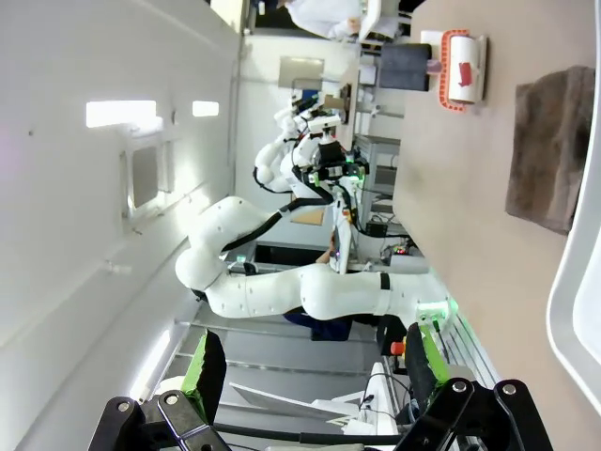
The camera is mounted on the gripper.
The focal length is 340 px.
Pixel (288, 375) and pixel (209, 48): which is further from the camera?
pixel (209, 48)

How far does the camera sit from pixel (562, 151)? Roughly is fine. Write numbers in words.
twenty-seven centimetres

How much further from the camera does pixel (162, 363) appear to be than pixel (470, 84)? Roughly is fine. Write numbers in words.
two hundred seventy-six centimetres

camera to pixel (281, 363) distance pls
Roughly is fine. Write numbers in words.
three hundred fifty-three centimetres

